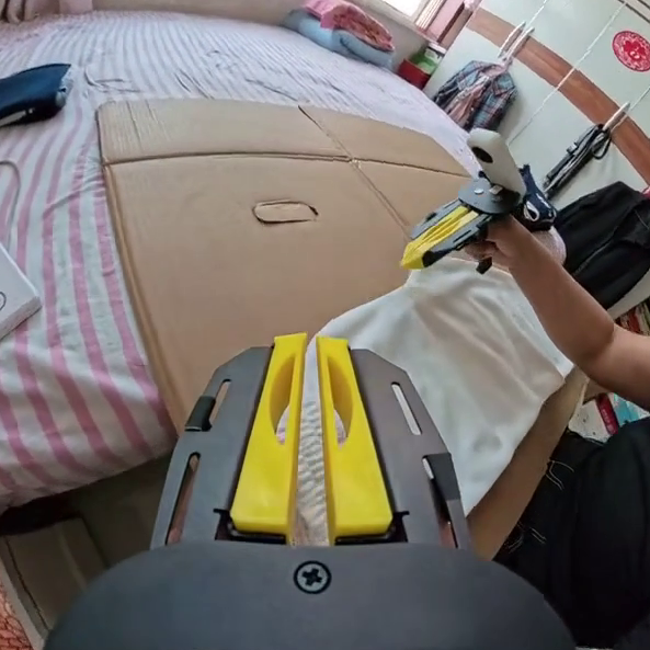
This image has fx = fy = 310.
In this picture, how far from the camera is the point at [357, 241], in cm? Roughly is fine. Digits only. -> 66
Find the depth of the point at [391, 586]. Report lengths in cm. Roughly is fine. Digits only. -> 5
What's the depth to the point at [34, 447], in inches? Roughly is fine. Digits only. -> 10
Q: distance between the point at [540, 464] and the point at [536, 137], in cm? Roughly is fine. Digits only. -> 314
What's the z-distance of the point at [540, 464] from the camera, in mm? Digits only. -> 601
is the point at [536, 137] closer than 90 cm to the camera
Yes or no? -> No
